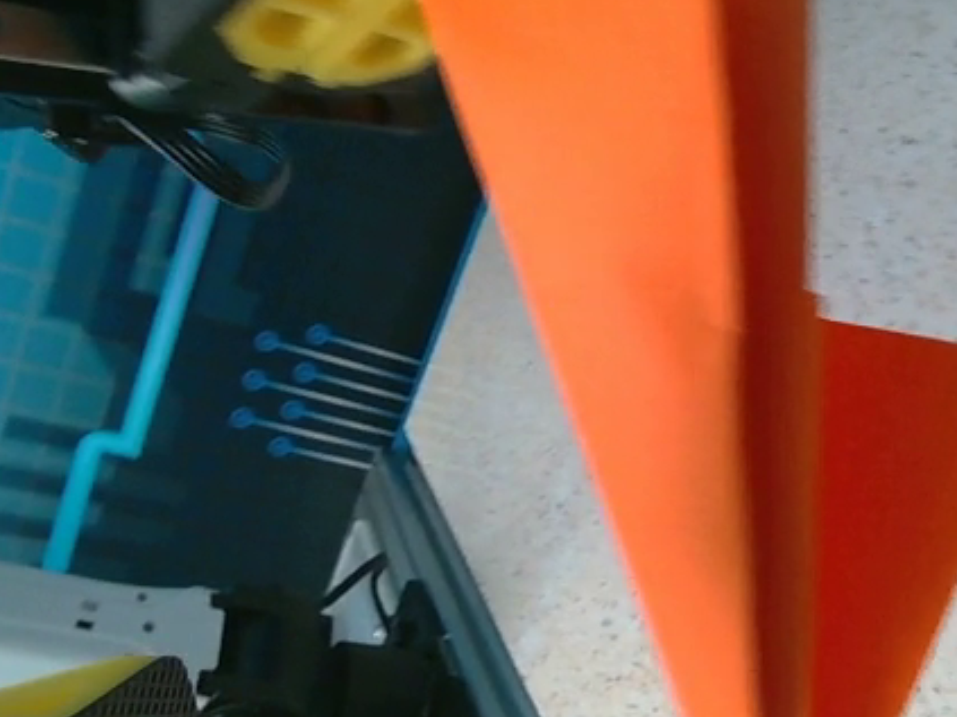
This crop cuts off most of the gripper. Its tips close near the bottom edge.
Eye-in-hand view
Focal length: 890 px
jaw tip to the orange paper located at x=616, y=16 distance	80 millimeters
